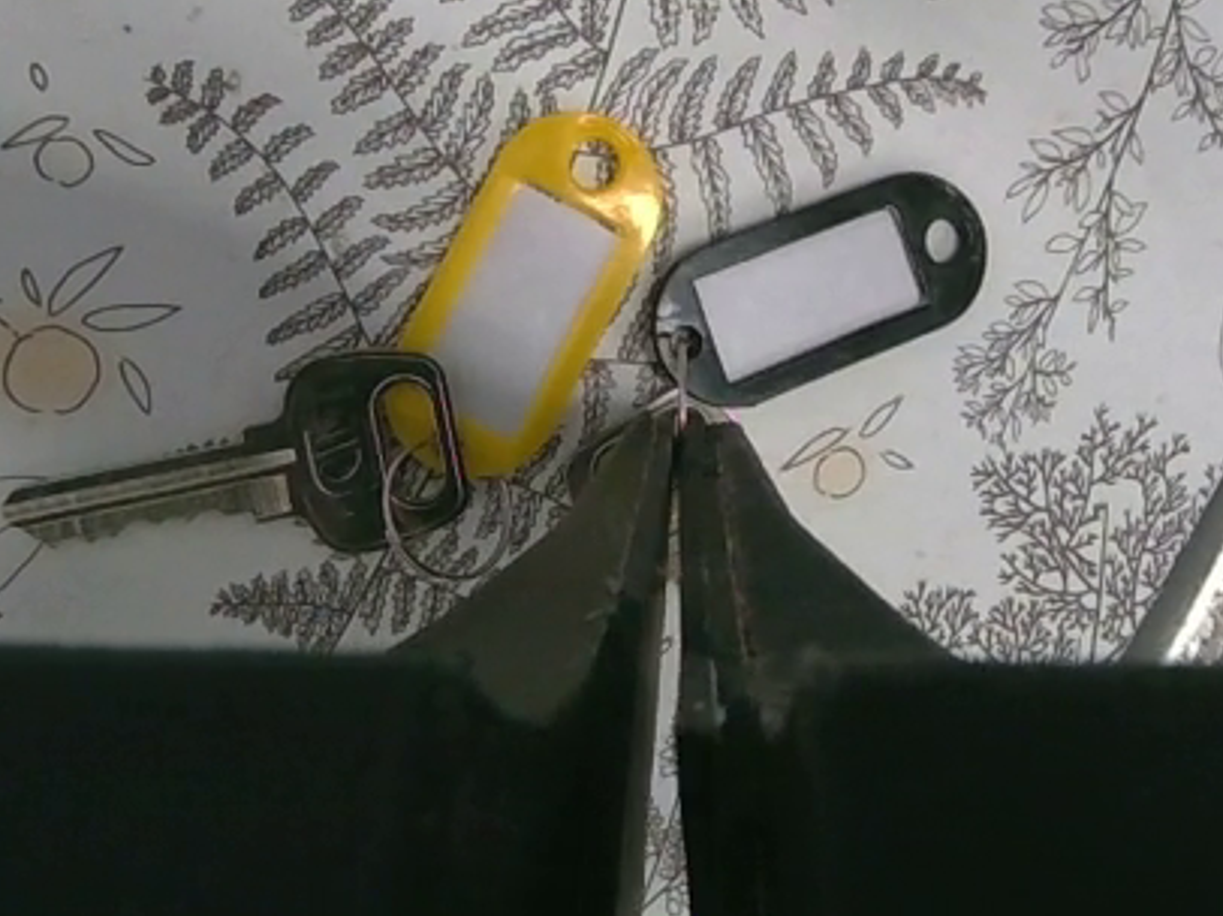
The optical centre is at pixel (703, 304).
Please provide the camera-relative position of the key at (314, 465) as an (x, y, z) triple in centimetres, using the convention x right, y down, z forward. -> (-4.6, 2.0, 14.1)
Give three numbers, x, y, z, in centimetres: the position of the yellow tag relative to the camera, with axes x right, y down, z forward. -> (-2.0, -0.5, 14.7)
